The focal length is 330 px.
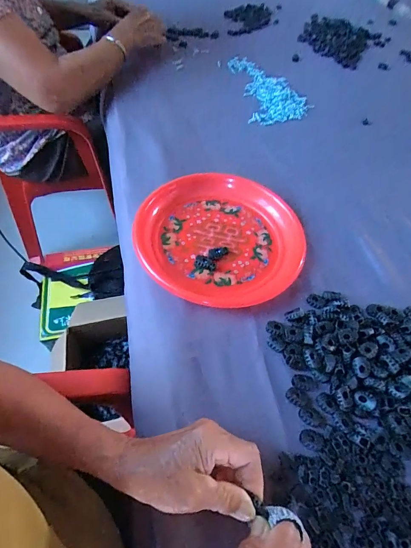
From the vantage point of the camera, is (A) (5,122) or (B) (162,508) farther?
(A) (5,122)

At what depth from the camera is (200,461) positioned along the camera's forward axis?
0.828 ft

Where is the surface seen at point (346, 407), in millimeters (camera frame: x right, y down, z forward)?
(144, 136, 333)

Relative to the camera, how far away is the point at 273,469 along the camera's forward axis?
12.13 inches

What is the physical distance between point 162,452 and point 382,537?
0.206 m

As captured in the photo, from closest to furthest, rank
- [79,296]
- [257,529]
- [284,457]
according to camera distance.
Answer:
[257,529], [284,457], [79,296]

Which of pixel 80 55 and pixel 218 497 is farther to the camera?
pixel 80 55

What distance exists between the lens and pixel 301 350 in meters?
0.365

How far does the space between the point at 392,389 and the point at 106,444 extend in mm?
284

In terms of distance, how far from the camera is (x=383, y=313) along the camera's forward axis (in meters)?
0.398

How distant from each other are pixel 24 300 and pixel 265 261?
86.9 cm

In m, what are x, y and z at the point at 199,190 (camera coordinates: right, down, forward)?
(-0.009, -0.126, 0.496)

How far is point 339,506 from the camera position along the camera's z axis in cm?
29.4

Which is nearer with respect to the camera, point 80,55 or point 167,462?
point 167,462

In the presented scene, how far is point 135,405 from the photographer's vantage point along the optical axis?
1.166 ft

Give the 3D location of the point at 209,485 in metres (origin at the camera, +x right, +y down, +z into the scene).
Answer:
(0.003, 0.163, 0.253)

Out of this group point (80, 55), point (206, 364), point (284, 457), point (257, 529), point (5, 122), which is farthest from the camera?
point (5, 122)

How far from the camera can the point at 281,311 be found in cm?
40.1

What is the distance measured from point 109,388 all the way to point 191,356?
0.102 metres

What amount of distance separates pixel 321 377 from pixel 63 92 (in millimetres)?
729

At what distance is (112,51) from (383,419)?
751mm

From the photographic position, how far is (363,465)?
0.312 metres

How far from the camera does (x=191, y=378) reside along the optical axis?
36.3 centimetres
